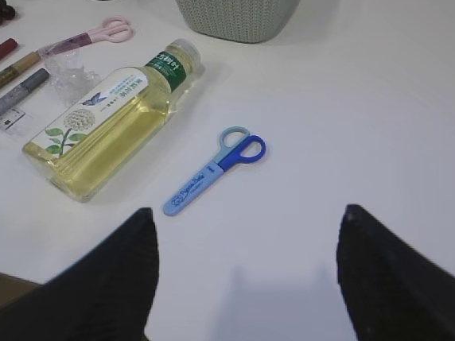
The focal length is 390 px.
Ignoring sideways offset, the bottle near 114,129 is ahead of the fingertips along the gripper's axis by 243mm.
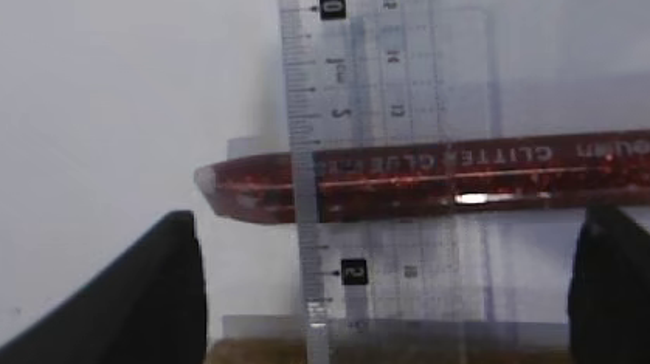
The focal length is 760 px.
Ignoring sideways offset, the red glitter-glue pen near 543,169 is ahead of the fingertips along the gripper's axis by 21mm.
